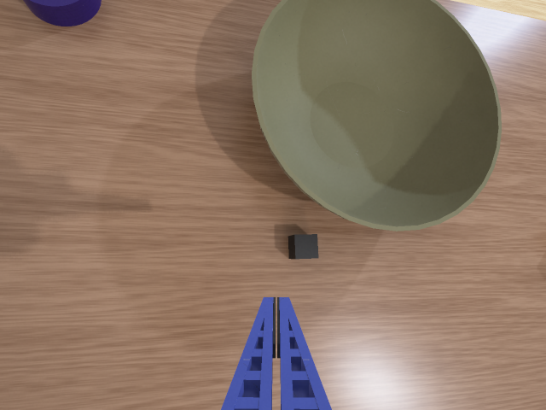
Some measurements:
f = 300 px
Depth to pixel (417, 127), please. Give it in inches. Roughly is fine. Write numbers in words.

eleven inches

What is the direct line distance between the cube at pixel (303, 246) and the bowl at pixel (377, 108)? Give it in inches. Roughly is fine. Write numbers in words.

six inches

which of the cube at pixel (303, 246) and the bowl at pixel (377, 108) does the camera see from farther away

the bowl

